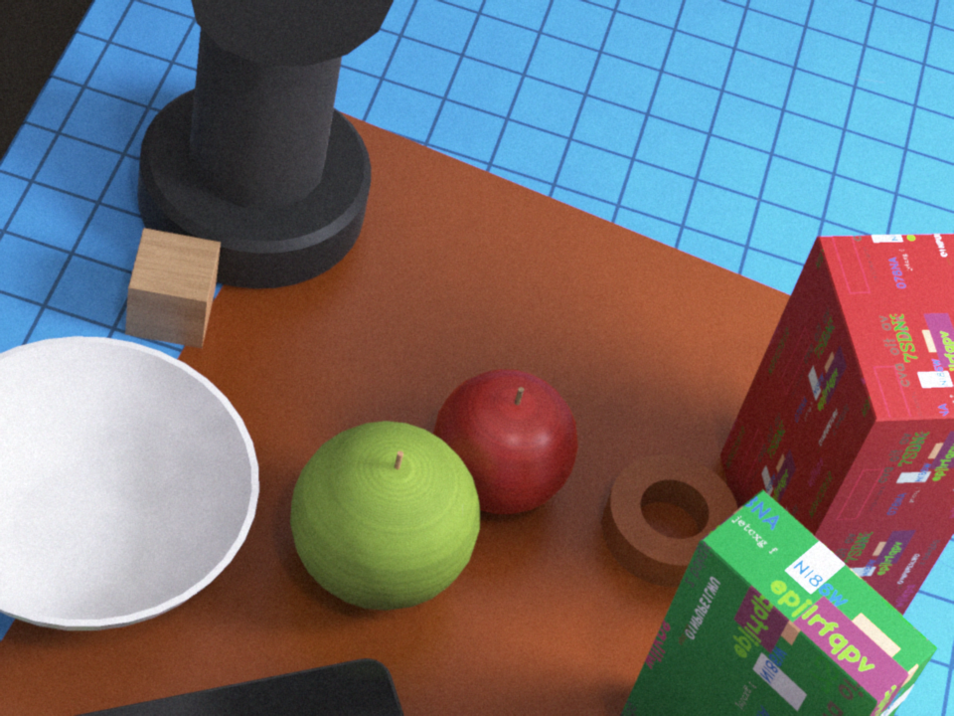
Calculate the distance from pixel (779, 285) to the box at (860, 408). Use a full sentence.
Answer:
Going straight from pixel (779, 285) to the box at (860, 408) covers 0.246 m.
Find the depth of the cube at (172, 287). Use a full sentence.
Answer:
Relative to the camera, the cube at (172, 287) sits at a depth of 1.025 m.
how far the bowl at (114, 482) from pixel (892, 47)
Use a full sentence.
Answer:
The distance separating the bowl at (114, 482) and pixel (892, 47) is roughly 0.525 m.
Report the depth value at pixel (560, 540). Use a full sentence.
Answer:
The range from the camera to pixel (560, 540) is 1.021 m.
